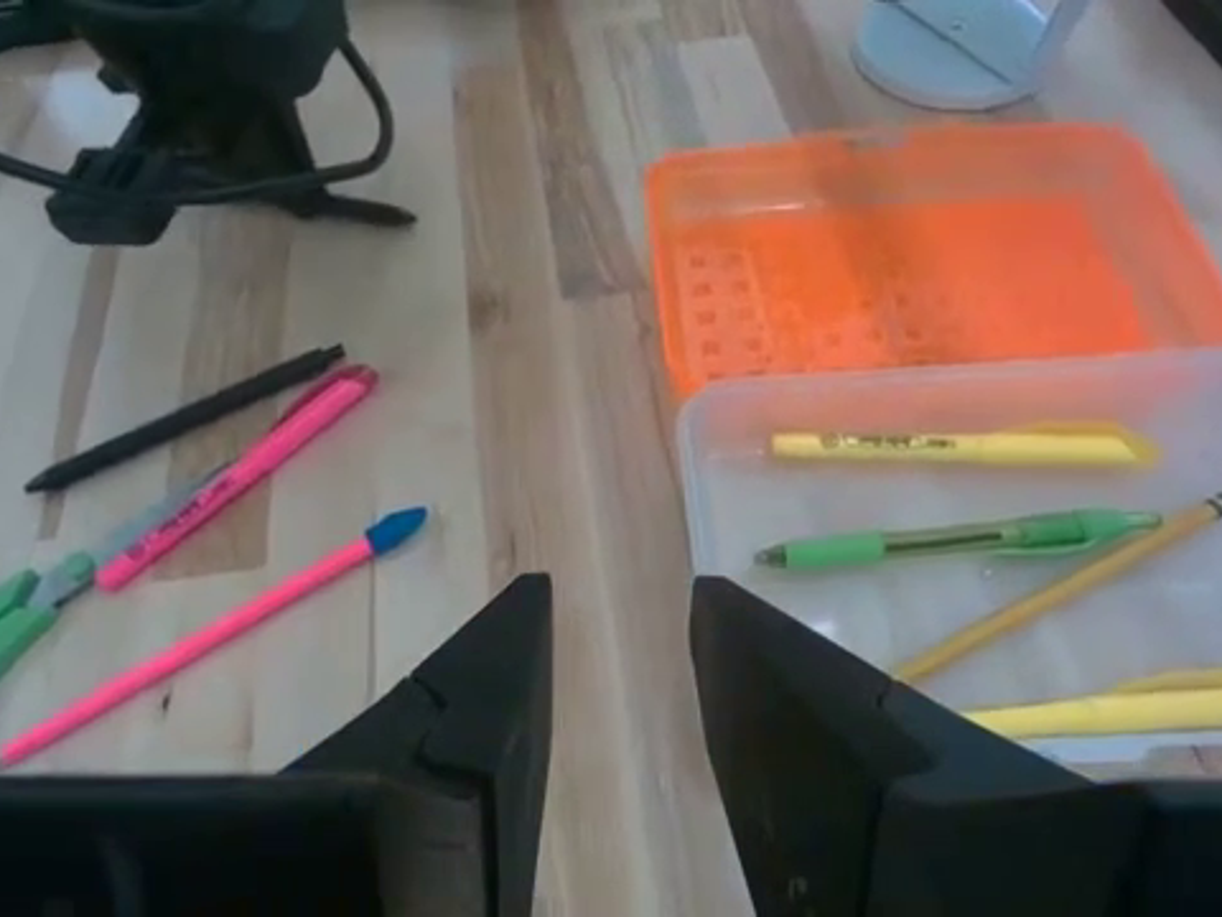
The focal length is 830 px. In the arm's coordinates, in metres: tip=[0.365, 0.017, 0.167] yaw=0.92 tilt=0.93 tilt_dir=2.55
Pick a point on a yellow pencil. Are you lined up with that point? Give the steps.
Yellow pencil: at (1075, 579)
Spot straight below the gripper: (622, 831)
Error right in the image ≈ 0.161 m
Error up in the image ≈ 0.077 m
Image right, in the arm's axes = (cos(yaw), sin(yaw)) = (cos(0.92), sin(0.92)) = (0.606, 0.796)
Image up, in the arm's axes = (-sin(yaw), cos(yaw)) = (-0.796, 0.606)
Move = error right × image right + error up × image up = 0.161 × (0.606, 0.796) + 0.077 × (-0.796, 0.606) = (0.036, 0.175) m
Goal = tip + move = (0.365, 0.017) + (0.036, 0.175) = (0.401, 0.192) m
Distance to move = √(0.036² + 0.175²) = 0.179 m
Lined up (within 0.02 m)? 0.179 ≥ 0.02, so no
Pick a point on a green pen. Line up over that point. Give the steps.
Green pen: at (950, 541)
Spot straight below the gripper: (622, 831)
Error right in the image ≈ 0.123 m
Error up in the image ≈ 0.093 m
Image right, in the arm's axes = (cos(yaw), sin(yaw)) = (cos(0.92), sin(0.92)) = (0.606, 0.796)
Image up, in the arm's axes = (-sin(yaw), cos(yaw)) = (-0.796, 0.606)
Move = error right × image right + error up × image up = 0.123 × (0.606, 0.796) + 0.093 × (-0.796, 0.606) = (0.001, 0.154) m
Goal = tip + move = (0.365, 0.017) + (0.001, 0.154) = (0.366, 0.171) m
Distance to move = √(0.001² + 0.154²) = 0.154 m
Lined up before the move (within 0.02 m)? 0.154 ≥ 0.02, so no
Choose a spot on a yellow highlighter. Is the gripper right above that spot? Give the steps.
Yellow highlighter: at (961, 444)
Spot straight below the gripper: (622, 831)
Error right in the image ≈ 0.132 m
Error up in the image ≈ 0.130 m
Image right, in the arm's axes = (cos(yaw), sin(yaw)) = (cos(0.92), sin(0.92)) = (0.606, 0.796)
Image up, in the arm's axes = (-sin(yaw), cos(yaw)) = (-0.796, 0.606)
Move = error right × image right + error up × image up = 0.132 × (0.606, 0.796) + 0.130 × (-0.796, 0.606) = (-0.023, 0.184) m
Goal = tip + move = (0.365, 0.017) + (-0.023, 0.184) = (0.342, 0.201) m
Distance to move = √((-0.023)² + 0.184²) = 0.185 m
Lined up (within 0.02 m)? 0.185 ≥ 0.02, so no
